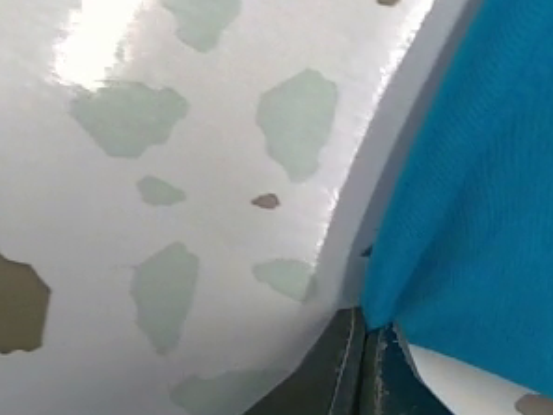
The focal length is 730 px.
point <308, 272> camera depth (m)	0.150
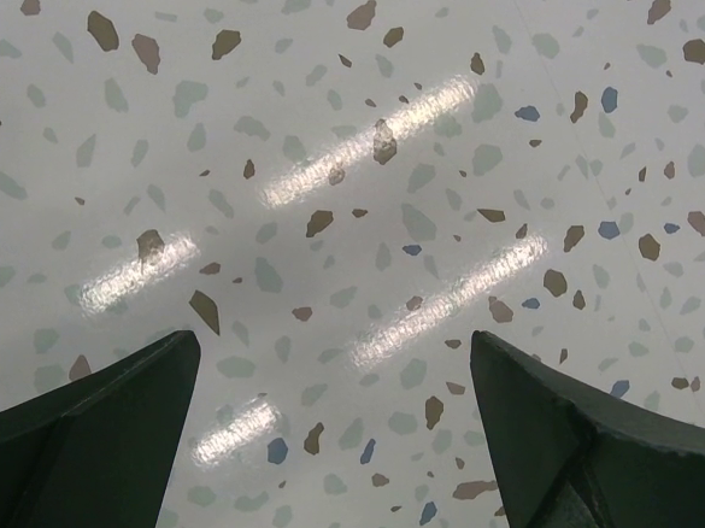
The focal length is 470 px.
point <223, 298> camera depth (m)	0.260
